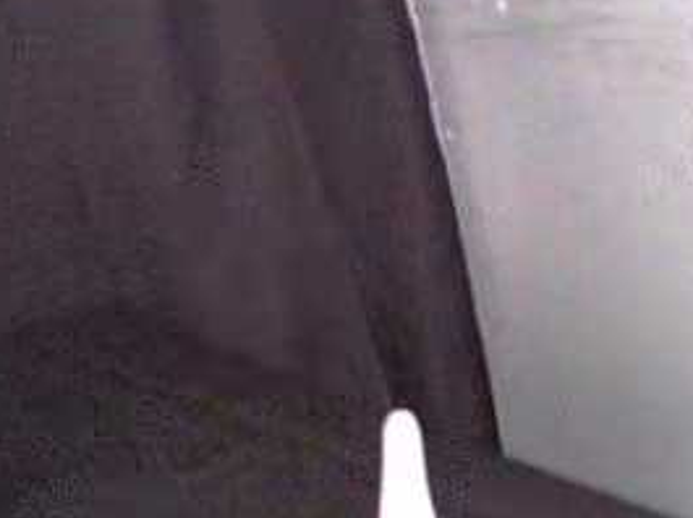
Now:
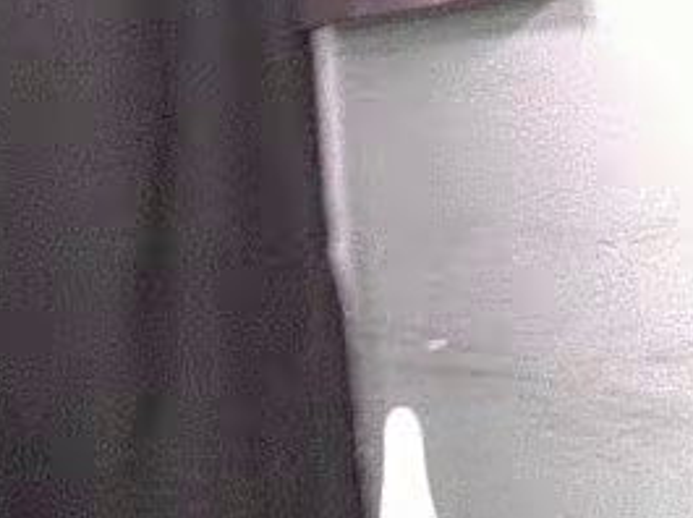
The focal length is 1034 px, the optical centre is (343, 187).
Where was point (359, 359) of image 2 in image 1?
[420, 36]
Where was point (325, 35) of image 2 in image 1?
out of view
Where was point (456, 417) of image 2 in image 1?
[531, 80]
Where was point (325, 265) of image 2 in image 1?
out of view
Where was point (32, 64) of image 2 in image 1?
out of view
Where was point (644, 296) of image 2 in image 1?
out of view
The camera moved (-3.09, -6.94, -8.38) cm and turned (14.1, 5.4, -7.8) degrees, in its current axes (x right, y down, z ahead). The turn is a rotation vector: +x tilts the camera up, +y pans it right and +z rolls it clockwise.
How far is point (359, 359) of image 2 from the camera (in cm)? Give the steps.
Match in image 1: (420, 36)
Lens distortion: small
With the camera's turn undone = (420, 36) rotated by (-14.1, -5.4, 7.8) degrees = (324, 296)
Parallax in y = 296 − 359 = -63 px
Pixels from centre = 296 − 187 = 109 px
Depth = (focal length × move down − pixels from centre × move ahead) / parallax = (1034 × (-6.94) − 109 × (-8.38)) / (-63) = (-7175.96 − (-913.42)) / (-63) = -6262.54 / (-63) = 99.4 cm
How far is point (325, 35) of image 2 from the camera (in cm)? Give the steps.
Match in image 1: out of view, so can't triangulate
Depth by eye ≈ 96.8 cm
